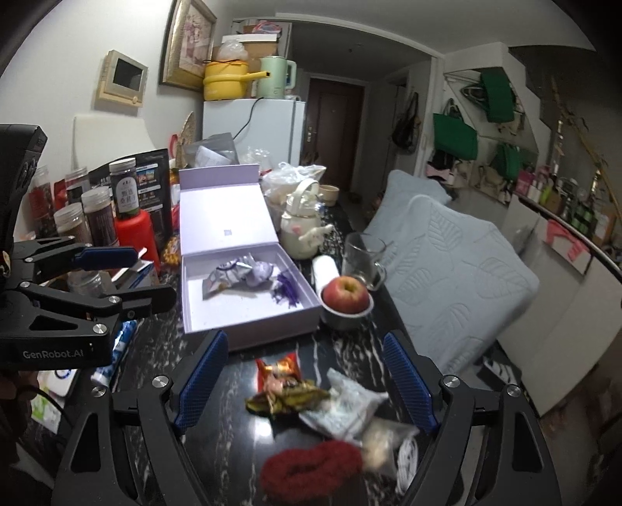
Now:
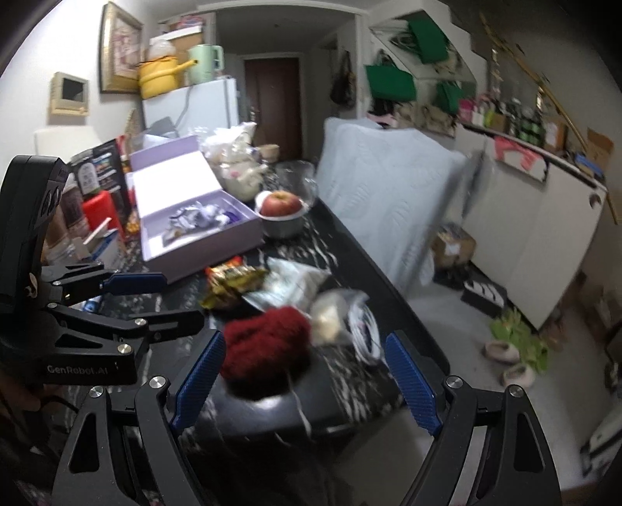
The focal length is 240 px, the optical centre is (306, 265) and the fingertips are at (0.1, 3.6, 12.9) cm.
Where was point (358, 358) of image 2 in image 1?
[396, 490]
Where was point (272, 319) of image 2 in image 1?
[333, 461]
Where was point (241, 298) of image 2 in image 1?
[296, 414]
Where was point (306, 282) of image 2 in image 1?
[366, 412]
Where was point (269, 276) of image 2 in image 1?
[328, 392]
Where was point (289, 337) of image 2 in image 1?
[345, 478]
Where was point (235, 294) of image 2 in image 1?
[291, 411]
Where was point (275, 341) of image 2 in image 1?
[332, 481]
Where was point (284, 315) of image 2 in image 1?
[345, 457]
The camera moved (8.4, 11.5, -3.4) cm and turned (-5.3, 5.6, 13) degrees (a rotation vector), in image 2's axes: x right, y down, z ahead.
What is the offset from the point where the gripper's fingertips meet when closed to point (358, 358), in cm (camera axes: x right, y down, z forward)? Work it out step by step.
Same point in image 1: (396, 490)
Lens distortion: too large to triangulate
Depth by eye ≈ 25.8 cm
Right of the camera ≈ 6.0 cm
Down from the camera ≈ 10.7 cm
Offset = (right, down, depth) - fingertips = (6.0, 10.7, 25.8) - (0.1, 3.6, 12.9) = (5.9, 7.1, 12.9) cm
Between the fingers? no
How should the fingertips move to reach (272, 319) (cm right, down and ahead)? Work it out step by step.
Same point in image 1: (333, 461)
Lens distortion: too large to triangulate
Depth by eye ≈ 23.7 cm
Right of the camera ≈ -3.4 cm
Down from the camera ≈ 5.5 cm
Offset = (right, down, depth) - fingertips = (-3.4, 5.5, 23.7) - (0.1, 3.6, 12.9) = (-3.5, 1.9, 10.8) cm
Between the fingers? no
